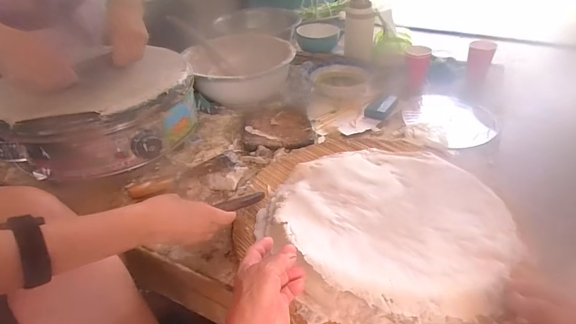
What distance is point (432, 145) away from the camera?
2.301 ft

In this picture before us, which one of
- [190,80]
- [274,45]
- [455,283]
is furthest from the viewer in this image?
[274,45]

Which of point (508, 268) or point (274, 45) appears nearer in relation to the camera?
point (508, 268)

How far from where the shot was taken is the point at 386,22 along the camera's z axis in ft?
3.226

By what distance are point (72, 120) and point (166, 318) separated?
1.713 feet

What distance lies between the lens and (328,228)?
51.3 cm

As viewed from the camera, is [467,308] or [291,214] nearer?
[467,308]

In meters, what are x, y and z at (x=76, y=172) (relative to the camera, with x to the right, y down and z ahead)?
(-0.365, 0.018, 0.601)

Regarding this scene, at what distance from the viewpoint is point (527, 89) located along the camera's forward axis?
1863mm

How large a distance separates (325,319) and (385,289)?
0.261 feet

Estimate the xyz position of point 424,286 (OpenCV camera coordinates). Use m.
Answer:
(0.165, 0.151, 0.422)

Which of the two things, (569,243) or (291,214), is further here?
(569,243)

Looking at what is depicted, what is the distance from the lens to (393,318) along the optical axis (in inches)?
16.08

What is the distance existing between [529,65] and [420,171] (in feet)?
6.136

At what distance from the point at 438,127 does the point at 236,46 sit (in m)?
0.525

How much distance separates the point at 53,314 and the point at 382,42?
38.40 inches

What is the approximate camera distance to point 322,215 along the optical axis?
1.767 ft

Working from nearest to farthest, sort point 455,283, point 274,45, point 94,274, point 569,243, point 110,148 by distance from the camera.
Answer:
point 94,274
point 455,283
point 110,148
point 274,45
point 569,243

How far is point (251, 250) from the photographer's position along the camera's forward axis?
1.349ft

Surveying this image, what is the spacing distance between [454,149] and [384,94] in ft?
0.802

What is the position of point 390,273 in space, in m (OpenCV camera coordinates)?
(0.128, 0.139, 0.436)

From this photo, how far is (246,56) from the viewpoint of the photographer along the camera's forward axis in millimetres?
895

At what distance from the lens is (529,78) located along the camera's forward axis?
1.921 m
